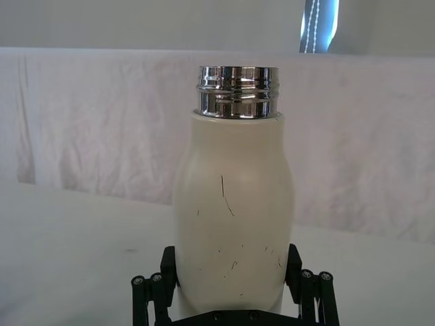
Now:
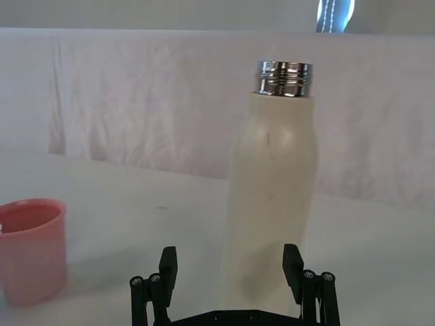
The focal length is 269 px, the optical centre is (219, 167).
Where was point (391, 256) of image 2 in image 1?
[388, 309]
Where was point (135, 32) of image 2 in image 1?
[107, 52]
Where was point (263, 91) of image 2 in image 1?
moved
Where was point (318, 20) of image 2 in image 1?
[301, 37]
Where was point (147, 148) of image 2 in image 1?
[122, 174]
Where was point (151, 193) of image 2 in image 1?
[121, 231]
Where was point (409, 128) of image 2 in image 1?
[399, 153]
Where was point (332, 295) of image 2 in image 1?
on the gripper
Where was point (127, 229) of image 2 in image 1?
[85, 283]
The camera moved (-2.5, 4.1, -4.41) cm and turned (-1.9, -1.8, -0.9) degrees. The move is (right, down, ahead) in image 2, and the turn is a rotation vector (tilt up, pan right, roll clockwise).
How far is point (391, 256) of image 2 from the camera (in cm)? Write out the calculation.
In image 1: (388, 309)
Lens distortion: small
With the camera's turn undone = (388, 309) rotated by (1.9, 1.8, 0.9) degrees = (395, 303)
Shift in y = 303 - 256 = 47 px
Pixels from centre = 303 - 167 = 136 px
Depth = (focal length · move down - pixels from centre · move ahead) / shift = (269 · 4.1 - 136 · (-4.41)) / 47 = (1102.9 - (-599.76)) / 47 = 1702.66 / 47 = 36.2 cm
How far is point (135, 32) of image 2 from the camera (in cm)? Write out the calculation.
In image 1: (107, 52)
Lens distortion: small
With the camera's turn undone = (107, 52) rotated by (1.9, 1.8, 0.9) degrees = (117, 41)
Shift in x = 117 - 135 = -18 px
Pixels from centre = 117 - 219 = -102 px
Depth = (focal length · move right - pixels from centre · move ahead) / shift = (269 · (-2.5) - (-102) · (-4.41)) / (-18) = (-672.5 - 449.82) / (-18) = -1122.32 / (-18) = 62.4 cm
